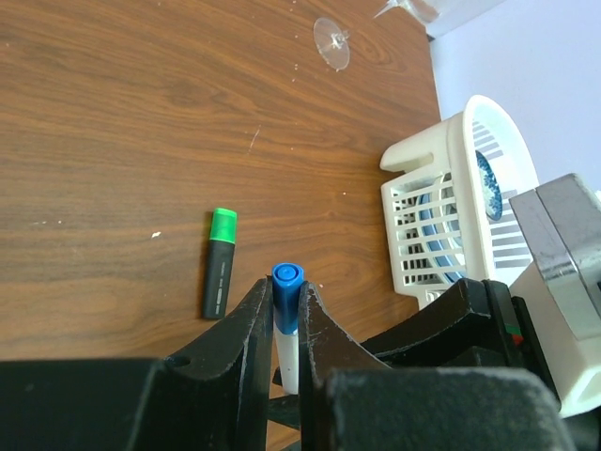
### Depth of the green cap at (223, 225) from the viewer? Tell me briefly.
Maybe 35 centimetres.

### Let me know the depth of the blue cap at (287, 287). Tell me briefly.
13 centimetres, roughly.

### Along the camera's optical axis, how much farther is the spot at pixel (547, 21) than the spot at pixel (207, 302)? Tell me briefly.
38 centimetres.

### Report the depth value at the spot at pixel (361, 323). Tell me briefly.
Its depth is about 50 centimetres.

### Give me the depth of the spot at pixel (367, 198). Tell me briefly.
56 centimetres from the camera.

